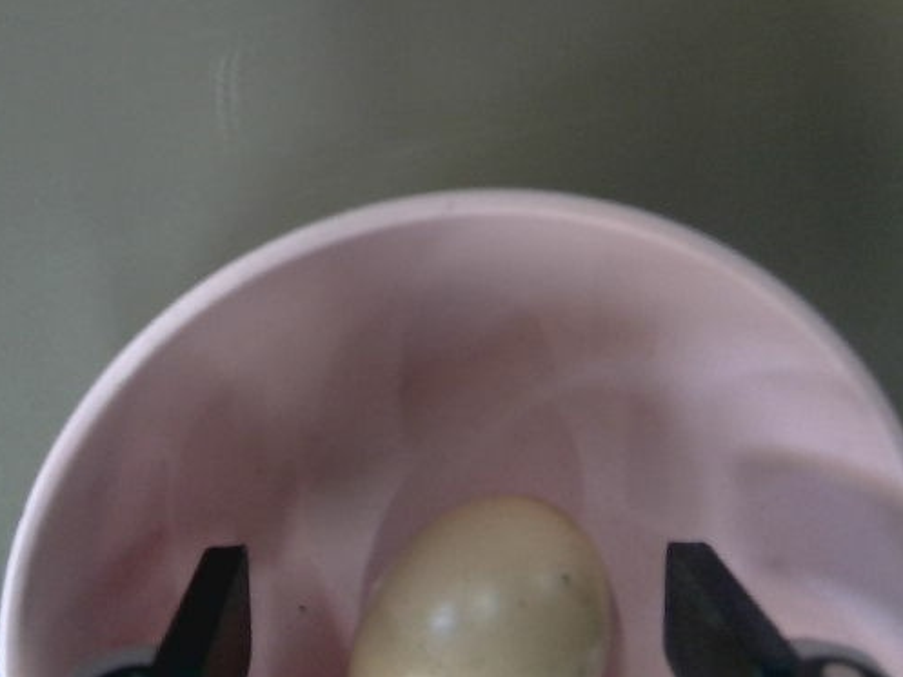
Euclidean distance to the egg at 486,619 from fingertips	18 millimeters
